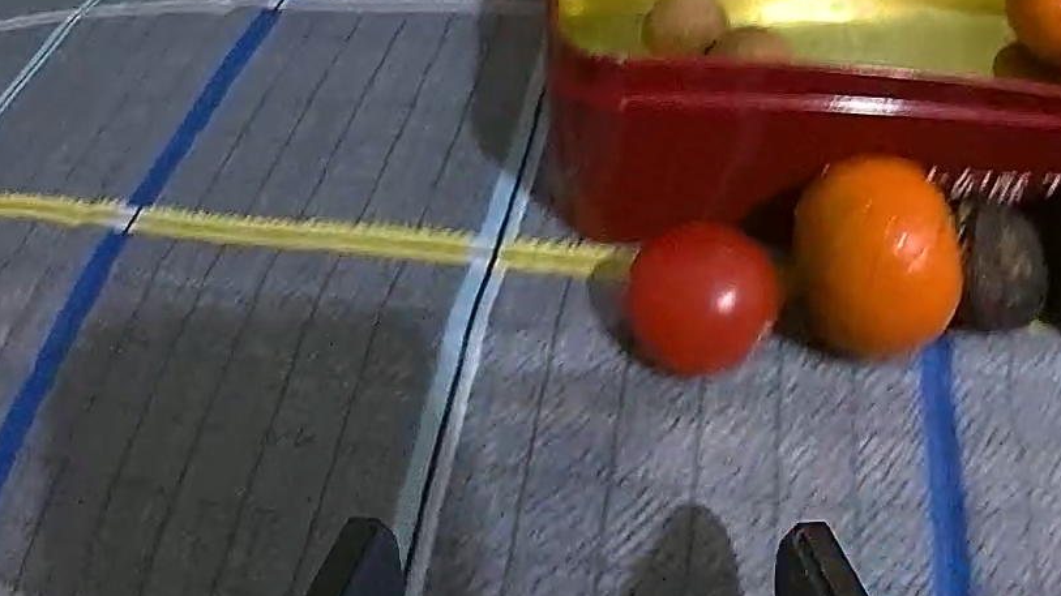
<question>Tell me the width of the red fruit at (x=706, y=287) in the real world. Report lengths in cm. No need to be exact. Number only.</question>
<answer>3</answer>
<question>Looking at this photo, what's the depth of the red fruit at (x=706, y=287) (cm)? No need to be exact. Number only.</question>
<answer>15</answer>
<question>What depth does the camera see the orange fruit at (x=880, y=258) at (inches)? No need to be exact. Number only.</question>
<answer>6</answer>
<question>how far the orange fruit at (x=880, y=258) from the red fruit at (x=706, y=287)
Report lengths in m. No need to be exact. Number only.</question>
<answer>0.03</answer>
